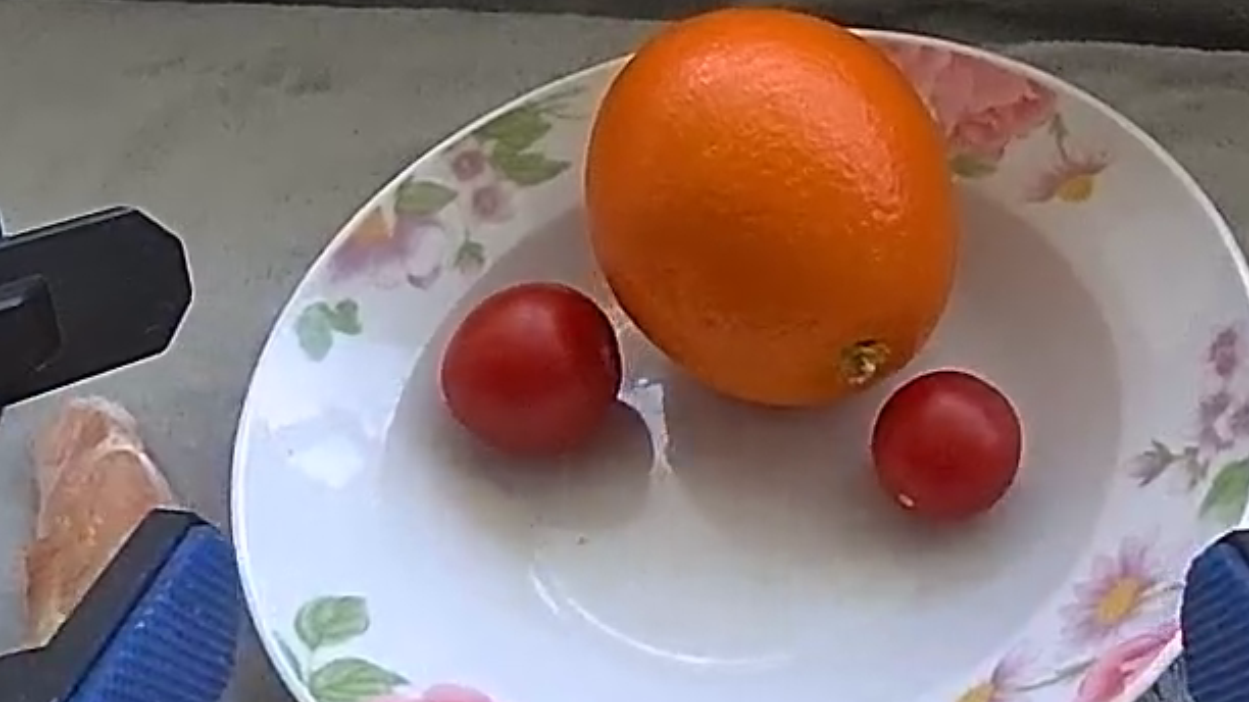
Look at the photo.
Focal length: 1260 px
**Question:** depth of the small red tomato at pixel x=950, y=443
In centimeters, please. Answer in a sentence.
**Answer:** In this image, the depth of the small red tomato at pixel x=950, y=443 is roughly 19.6 centimeters.

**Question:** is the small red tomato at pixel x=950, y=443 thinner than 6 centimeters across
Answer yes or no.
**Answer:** Yes

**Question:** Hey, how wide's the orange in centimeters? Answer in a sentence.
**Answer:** Width-wise, the orange comes in at 6.3 centimeters.

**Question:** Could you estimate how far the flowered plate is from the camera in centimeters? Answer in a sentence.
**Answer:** The depth of the flowered plate is 19.9 centimeters.

